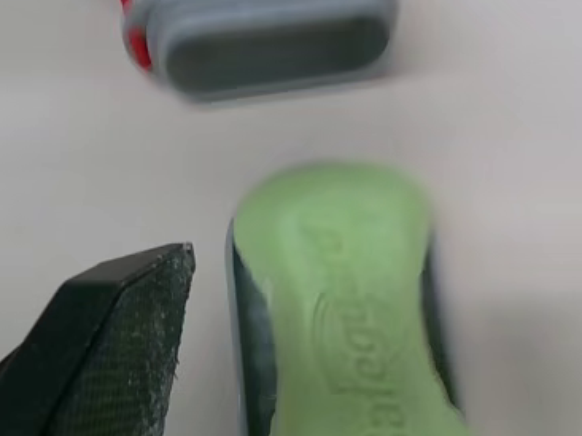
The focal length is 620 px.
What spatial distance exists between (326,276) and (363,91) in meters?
0.053

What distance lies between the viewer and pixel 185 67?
15.2cm

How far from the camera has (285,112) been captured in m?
0.156

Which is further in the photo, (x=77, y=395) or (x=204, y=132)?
(x=204, y=132)

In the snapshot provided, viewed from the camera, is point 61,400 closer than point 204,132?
Yes

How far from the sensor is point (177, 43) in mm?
144

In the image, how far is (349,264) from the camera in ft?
0.429

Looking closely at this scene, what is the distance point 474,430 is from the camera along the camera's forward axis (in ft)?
0.396

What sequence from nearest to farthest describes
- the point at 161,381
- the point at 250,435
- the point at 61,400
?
the point at 61,400
the point at 161,381
the point at 250,435

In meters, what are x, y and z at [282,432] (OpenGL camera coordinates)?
(-0.002, -0.041, -0.119)

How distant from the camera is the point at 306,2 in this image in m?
0.143

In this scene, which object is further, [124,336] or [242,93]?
[242,93]

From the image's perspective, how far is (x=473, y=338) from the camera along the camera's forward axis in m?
0.129

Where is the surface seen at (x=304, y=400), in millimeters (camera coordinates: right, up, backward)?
(3, -35, -121)

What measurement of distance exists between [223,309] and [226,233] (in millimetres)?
19

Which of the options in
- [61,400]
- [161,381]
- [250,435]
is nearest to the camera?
[61,400]

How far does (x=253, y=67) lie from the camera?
15.7 cm

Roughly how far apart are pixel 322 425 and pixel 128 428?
0.052 m

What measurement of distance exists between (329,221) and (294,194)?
0.010 metres

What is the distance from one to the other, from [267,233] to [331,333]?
0.084 feet

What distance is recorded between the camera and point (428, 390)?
0.123 metres

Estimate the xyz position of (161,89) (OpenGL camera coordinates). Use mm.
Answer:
(-33, 33, -161)

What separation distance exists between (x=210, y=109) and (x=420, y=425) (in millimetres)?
91
